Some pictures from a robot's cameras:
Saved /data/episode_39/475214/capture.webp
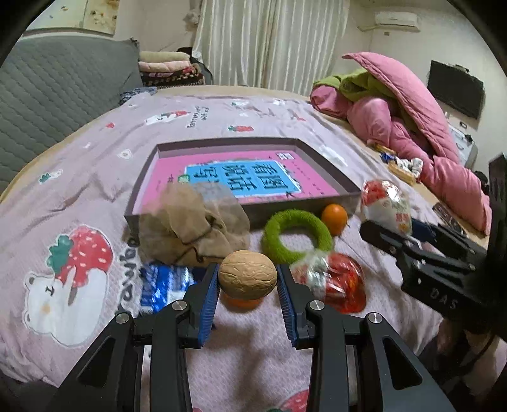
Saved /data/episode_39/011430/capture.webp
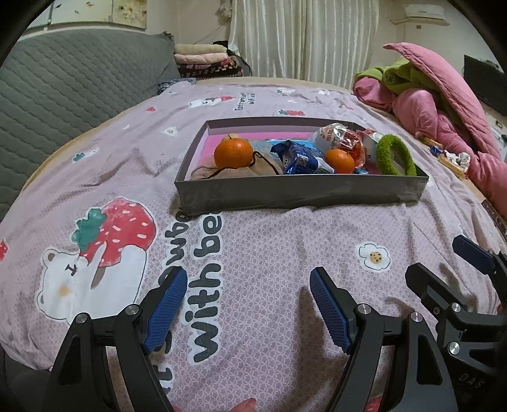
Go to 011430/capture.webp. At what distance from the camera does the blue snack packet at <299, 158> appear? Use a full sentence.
The z-distance from the camera to the blue snack packet at <299, 158> is 16.6 cm.

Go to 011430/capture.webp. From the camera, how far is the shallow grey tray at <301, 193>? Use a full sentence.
The picture puts the shallow grey tray at <301, 193> at a depth of 17.4 cm.

